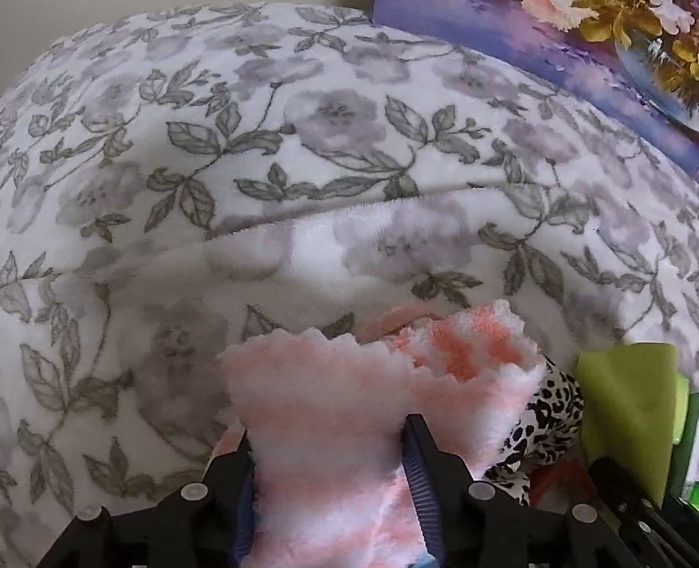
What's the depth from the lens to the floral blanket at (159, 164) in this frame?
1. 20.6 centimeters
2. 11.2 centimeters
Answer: 1
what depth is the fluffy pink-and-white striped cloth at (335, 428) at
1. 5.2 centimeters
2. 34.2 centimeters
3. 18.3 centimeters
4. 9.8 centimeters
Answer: 4
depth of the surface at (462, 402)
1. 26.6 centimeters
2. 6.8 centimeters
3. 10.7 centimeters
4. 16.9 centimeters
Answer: 3
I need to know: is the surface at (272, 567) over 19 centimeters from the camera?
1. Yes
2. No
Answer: 2
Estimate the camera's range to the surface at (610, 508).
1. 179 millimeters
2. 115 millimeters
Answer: 2
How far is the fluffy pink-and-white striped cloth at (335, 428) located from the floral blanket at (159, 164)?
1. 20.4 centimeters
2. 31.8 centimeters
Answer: 1
